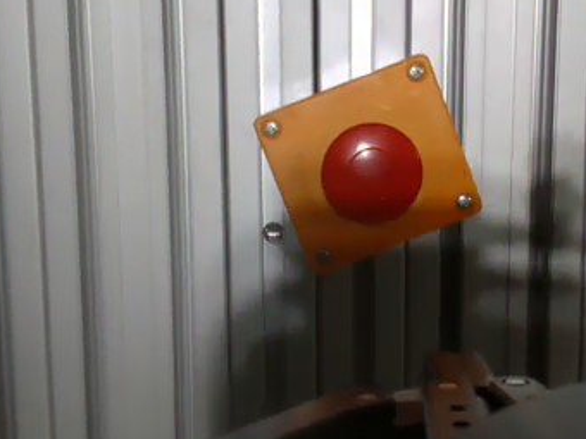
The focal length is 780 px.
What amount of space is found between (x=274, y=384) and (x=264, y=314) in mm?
37

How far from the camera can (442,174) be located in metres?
0.322

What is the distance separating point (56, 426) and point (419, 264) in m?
0.202

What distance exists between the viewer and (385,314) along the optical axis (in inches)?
15.62

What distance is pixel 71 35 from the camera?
14.80 inches

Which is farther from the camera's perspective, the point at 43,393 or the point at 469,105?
the point at 43,393

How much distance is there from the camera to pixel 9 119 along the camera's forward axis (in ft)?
1.255

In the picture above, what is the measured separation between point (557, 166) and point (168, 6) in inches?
8.13

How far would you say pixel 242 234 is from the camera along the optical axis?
391 millimetres

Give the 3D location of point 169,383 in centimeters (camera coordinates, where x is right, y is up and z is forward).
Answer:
(-6.2, -8.3, 40.3)

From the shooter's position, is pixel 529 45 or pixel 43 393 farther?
pixel 43 393

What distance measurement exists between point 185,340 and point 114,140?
0.348ft

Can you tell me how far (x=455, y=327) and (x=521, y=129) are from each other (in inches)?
4.15

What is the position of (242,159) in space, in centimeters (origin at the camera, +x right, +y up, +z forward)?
(-2.5, 3.0, 38.5)

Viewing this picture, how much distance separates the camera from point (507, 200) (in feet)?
1.268

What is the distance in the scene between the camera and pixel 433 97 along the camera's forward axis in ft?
1.047

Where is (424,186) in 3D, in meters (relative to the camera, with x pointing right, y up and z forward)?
(0.055, 0.014, 0.323)

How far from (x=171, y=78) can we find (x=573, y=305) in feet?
0.760

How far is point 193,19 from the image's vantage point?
374 millimetres

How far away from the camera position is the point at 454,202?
325 mm
